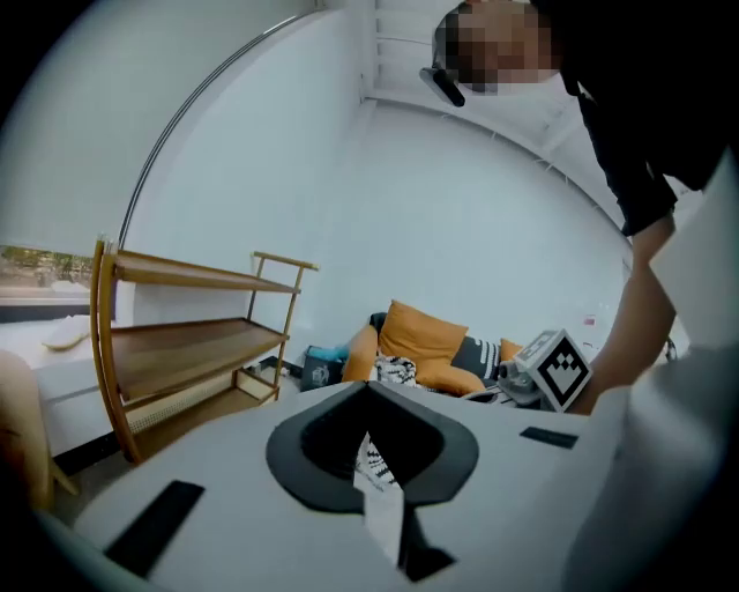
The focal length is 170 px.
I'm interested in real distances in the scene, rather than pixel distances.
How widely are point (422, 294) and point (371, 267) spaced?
42.4 cm

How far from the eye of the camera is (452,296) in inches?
49.16

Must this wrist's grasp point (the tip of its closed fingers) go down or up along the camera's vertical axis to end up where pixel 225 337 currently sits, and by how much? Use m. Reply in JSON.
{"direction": "down", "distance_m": 0.084}

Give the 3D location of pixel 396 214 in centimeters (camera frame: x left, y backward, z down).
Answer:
(-22.1, -127.4, -63.0)

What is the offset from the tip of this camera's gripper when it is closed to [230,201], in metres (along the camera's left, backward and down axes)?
(0.576, -0.448, -0.440)

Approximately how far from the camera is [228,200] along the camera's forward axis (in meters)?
0.545

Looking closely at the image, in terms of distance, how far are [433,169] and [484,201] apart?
52.7 cm

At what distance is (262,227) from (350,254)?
0.637 meters

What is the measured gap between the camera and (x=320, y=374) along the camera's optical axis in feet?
3.411

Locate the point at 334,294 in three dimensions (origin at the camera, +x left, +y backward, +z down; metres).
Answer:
(0.249, -1.269, -0.008)

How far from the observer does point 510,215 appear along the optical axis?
4.084ft

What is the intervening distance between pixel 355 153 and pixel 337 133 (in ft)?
0.748

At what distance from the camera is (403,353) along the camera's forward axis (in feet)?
3.176

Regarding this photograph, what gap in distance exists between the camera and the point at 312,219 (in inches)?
50.14

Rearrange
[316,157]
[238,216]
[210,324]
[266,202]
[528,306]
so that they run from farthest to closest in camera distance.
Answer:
[528,306]
[316,157]
[266,202]
[238,216]
[210,324]

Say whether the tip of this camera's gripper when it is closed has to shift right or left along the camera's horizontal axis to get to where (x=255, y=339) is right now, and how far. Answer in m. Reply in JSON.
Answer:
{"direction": "left", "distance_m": 0.406}

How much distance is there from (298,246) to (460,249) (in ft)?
4.072

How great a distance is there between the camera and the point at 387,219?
4.185 feet

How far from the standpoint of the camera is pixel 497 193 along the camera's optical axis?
1.251 metres

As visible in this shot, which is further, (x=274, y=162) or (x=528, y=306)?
(x=528, y=306)

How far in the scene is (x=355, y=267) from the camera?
1273 mm

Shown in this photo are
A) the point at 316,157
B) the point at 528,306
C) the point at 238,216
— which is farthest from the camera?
the point at 528,306

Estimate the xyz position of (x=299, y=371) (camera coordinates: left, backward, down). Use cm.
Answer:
(50.1, -116.9, 55.9)

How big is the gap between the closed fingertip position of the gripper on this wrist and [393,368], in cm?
78.3

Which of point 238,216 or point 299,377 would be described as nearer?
point 238,216

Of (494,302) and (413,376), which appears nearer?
(413,376)

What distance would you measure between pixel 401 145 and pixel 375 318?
155.0cm
